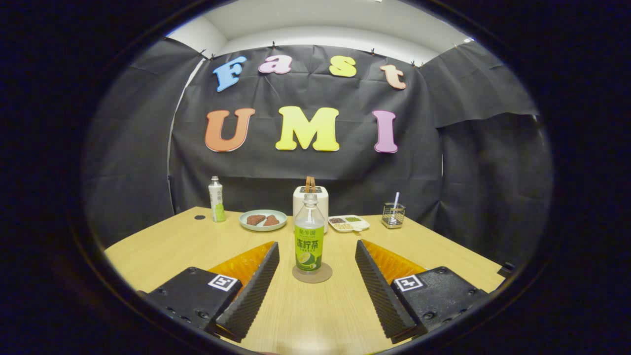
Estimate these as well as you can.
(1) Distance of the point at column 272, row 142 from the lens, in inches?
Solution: ~29.8 inches.
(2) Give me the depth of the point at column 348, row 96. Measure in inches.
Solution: ~30.6 inches.
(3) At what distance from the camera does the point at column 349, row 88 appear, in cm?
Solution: ~77.1 centimeters.
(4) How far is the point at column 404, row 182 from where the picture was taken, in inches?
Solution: ~32.5 inches.
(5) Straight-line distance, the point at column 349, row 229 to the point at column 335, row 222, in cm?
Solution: ~7.3 centimeters.
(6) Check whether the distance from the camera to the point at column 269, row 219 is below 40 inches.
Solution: Yes.
